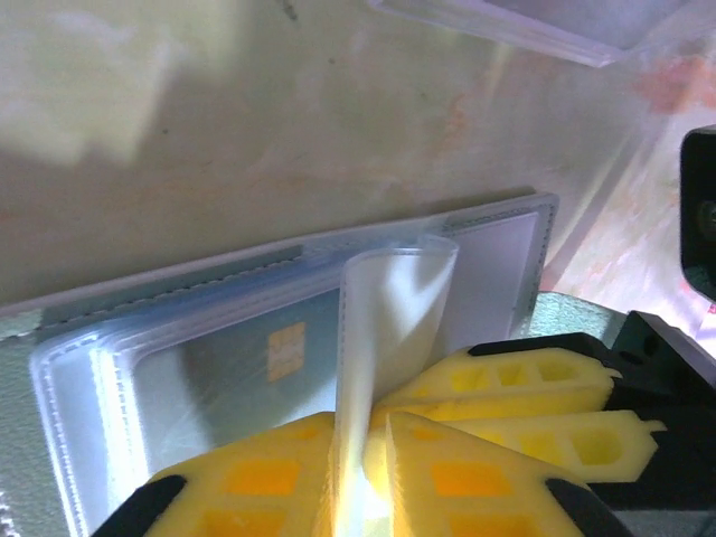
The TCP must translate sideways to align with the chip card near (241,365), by 0.023 metres left.
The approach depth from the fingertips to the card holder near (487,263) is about 0.049 metres.
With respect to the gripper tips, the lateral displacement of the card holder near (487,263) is 0.037 metres right.
